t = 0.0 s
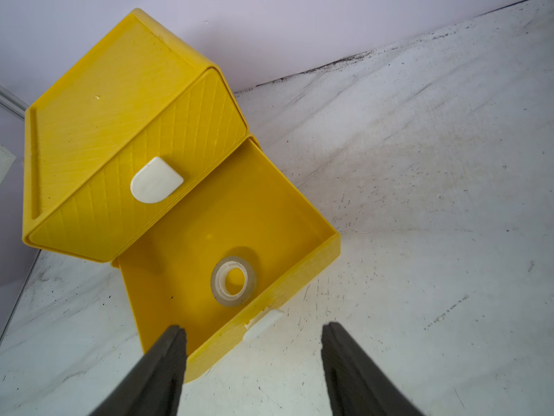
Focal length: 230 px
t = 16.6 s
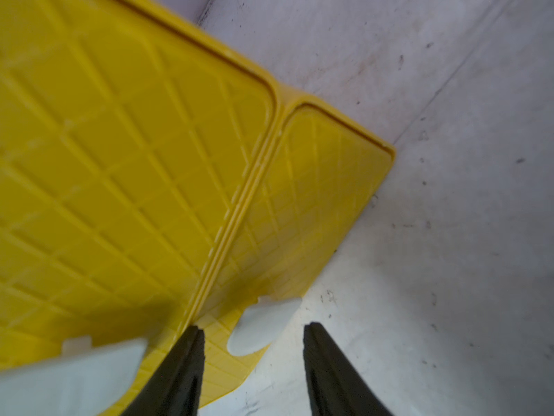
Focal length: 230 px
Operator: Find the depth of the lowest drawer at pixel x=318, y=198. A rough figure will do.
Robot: The distance between the lens and the lowest drawer at pixel x=318, y=198 is 9 cm.
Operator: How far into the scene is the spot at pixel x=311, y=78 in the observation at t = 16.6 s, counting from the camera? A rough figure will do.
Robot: In camera coordinates, the spot at pixel x=311, y=78 in the observation at t = 16.6 s has a depth of 16 cm.
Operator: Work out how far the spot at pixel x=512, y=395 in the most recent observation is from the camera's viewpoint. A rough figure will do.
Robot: The spot at pixel x=512, y=395 in the most recent observation sits 9 cm from the camera.
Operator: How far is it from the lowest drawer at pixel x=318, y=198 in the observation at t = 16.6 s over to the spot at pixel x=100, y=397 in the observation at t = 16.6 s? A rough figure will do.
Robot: The lowest drawer at pixel x=318, y=198 in the observation at t = 16.6 s and the spot at pixel x=100, y=397 in the observation at t = 16.6 s sit about 9 cm from each other.
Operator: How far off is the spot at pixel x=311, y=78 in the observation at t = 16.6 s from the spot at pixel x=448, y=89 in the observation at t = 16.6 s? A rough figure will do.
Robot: Measured in 3D, the distance from the spot at pixel x=448, y=89 in the observation at t = 16.6 s to the spot at pixel x=311, y=78 in the observation at t = 16.6 s is 8 cm.
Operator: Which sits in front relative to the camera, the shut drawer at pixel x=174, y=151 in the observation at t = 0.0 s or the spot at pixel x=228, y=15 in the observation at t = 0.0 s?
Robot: Depth-wise, of the shut drawer at pixel x=174, y=151 in the observation at t = 0.0 s and the spot at pixel x=228, y=15 in the observation at t = 0.0 s, the nearer is the shut drawer at pixel x=174, y=151 in the observation at t = 0.0 s.
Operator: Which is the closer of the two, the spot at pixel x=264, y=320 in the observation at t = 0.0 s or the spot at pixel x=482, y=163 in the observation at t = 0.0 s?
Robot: Between the spot at pixel x=264, y=320 in the observation at t = 0.0 s and the spot at pixel x=482, y=163 in the observation at t = 0.0 s, the one closer to the camera is the spot at pixel x=264, y=320 in the observation at t = 0.0 s.
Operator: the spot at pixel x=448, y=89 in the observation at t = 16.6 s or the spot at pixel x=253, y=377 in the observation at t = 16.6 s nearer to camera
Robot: Weighing the spot at pixel x=448, y=89 in the observation at t = 16.6 s against the spot at pixel x=253, y=377 in the observation at t = 16.6 s for camera distance, the nearer is the spot at pixel x=448, y=89 in the observation at t = 16.6 s.
